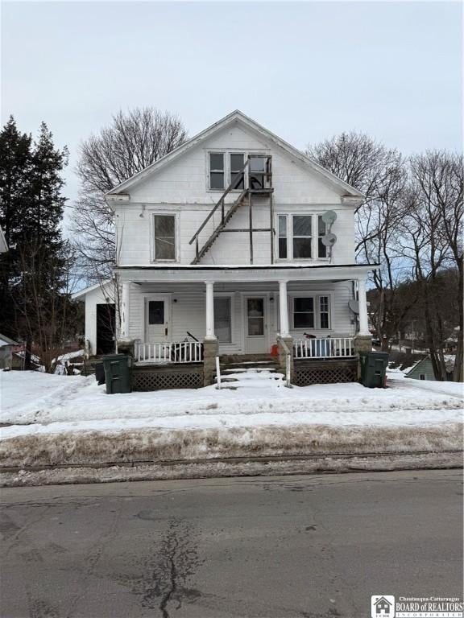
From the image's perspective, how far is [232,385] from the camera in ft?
37.9

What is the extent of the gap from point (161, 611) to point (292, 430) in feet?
15.6

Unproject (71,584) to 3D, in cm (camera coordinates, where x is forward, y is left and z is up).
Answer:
(315, 124, -212)

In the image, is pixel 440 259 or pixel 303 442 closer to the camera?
pixel 303 442

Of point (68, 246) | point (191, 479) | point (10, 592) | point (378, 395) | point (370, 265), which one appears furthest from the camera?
point (68, 246)

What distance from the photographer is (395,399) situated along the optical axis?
10.1 metres

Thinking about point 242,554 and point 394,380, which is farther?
point 394,380

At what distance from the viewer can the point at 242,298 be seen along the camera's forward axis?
15.1 metres

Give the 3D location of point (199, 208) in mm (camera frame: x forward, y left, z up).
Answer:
(14891, 1185, 3642)

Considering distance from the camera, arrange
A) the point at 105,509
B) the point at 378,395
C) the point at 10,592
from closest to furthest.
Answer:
the point at 10,592, the point at 105,509, the point at 378,395

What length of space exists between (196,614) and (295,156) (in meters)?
14.8

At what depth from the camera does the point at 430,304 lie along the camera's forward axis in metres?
29.1

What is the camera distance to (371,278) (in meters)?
30.6

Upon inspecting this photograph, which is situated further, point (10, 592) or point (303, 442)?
point (303, 442)

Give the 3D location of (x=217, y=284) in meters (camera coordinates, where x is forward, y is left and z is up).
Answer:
(14.64, 0.50, 0.88)

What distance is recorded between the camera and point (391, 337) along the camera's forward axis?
103 ft

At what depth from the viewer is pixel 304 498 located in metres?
4.88

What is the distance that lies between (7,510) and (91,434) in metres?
2.40

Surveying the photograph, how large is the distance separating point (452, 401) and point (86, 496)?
28.4ft

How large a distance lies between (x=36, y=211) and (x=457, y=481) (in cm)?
2592

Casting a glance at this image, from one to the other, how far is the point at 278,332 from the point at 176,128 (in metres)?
21.3

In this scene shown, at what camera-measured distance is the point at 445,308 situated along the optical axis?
29391 millimetres

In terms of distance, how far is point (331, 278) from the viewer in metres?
13.2
